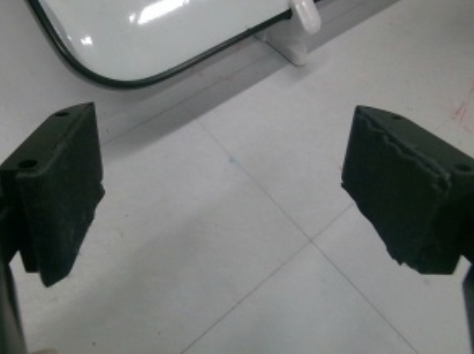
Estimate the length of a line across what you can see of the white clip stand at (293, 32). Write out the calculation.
True size ≈ 3.0 cm
Endpoints: (279, 52), (314, 5)
Apparent size = √((314 - 279)² + (52 - 5)²) = 59 px
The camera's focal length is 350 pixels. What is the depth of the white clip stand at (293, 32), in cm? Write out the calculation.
Depth = focal length × true size / apparent size = 350 × 3.0 / 59 = 17.8 cm
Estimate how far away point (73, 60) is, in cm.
13.5
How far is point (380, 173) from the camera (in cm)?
9.0
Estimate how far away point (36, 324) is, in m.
0.123
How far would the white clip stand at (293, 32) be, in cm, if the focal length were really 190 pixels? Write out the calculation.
Depth = focal length × true size / apparent size = 190 × 3.0 / 59 = 9.7 cm
